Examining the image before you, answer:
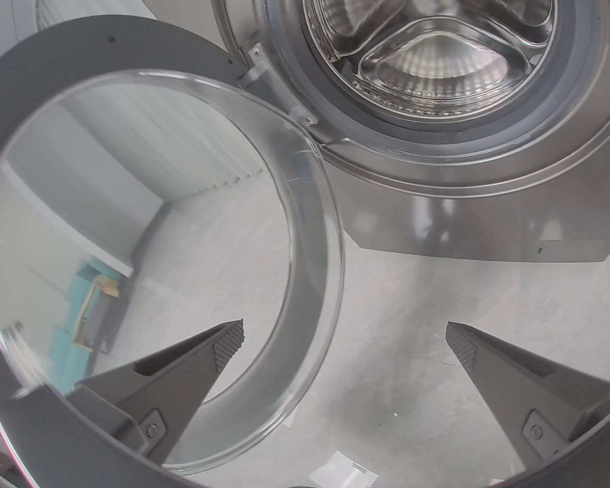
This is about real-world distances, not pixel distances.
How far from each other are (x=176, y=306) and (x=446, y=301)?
1.407 m

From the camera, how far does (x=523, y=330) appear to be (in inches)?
10.95

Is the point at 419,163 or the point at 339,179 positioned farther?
the point at 339,179

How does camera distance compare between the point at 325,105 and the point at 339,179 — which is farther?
the point at 339,179

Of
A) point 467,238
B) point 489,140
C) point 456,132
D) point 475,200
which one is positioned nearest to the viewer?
point 489,140

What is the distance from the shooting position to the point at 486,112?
18.2 cm

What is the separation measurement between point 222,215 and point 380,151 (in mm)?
1433

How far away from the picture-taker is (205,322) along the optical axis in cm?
96.6

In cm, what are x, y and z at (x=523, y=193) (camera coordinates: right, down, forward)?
(28.4, -5.9, 19.6)

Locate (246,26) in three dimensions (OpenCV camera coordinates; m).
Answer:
(-0.082, -0.252, 0.184)

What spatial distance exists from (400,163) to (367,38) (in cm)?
34.0

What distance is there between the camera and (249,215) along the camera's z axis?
1.248 metres

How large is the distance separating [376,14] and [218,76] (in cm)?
36.9

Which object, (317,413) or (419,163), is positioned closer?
(419,163)

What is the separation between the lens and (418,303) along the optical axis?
1.479ft

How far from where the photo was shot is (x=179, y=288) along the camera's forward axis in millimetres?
1360

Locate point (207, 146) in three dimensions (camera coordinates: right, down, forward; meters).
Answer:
(-0.719, -0.674, 1.428)

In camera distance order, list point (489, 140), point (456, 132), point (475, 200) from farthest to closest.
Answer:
point (475, 200) → point (456, 132) → point (489, 140)

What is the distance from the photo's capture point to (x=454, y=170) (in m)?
0.231

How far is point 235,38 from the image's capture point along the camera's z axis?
8.02 inches

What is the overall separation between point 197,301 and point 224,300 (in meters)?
0.270

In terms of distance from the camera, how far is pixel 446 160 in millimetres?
223

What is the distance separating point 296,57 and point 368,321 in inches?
21.17
